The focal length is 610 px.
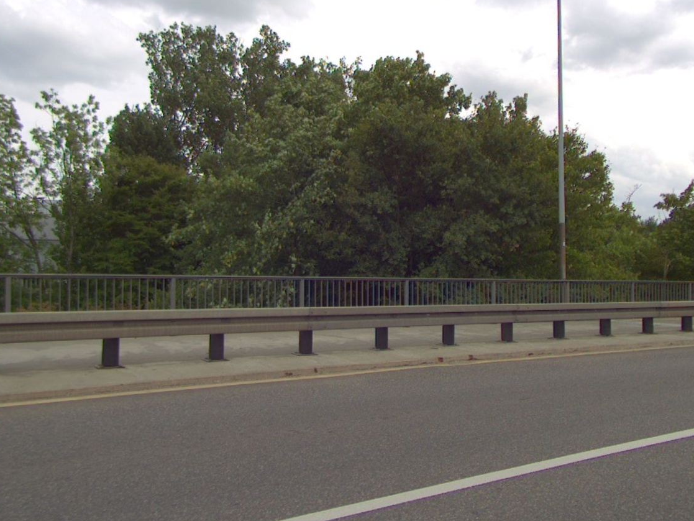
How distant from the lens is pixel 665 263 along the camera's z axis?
2792cm

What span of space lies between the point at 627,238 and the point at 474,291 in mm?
13783

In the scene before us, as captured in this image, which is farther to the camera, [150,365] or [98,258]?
[98,258]

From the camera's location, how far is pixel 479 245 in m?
16.6

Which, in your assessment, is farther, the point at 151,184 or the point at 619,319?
the point at 151,184

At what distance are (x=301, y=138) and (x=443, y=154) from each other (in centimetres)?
452

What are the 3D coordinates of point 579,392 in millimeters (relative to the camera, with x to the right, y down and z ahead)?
(2549, 1392, 6760)

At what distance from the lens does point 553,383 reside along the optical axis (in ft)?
24.0

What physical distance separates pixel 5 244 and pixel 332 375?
33.7m

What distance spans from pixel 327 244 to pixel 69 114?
23.9 m

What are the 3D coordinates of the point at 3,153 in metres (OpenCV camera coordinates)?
(-19.42, -5.81, 34.18)

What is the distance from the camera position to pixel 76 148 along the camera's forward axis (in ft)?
108

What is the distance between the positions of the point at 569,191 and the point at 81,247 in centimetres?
3067

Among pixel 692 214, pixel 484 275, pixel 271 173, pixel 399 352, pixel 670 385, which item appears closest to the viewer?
pixel 670 385

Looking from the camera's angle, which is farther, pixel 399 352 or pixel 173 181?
pixel 173 181

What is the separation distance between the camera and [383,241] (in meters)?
17.8

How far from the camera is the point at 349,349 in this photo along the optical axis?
29.2 ft

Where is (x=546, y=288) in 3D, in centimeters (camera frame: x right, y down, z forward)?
(513, 68, 1587)

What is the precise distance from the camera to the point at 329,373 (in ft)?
24.5

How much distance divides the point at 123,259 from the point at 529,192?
2618 centimetres

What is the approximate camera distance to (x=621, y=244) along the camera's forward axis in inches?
1034

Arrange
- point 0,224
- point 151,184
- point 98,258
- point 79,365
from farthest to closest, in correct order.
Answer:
point 151,184 → point 98,258 → point 0,224 → point 79,365

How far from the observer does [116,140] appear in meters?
41.6
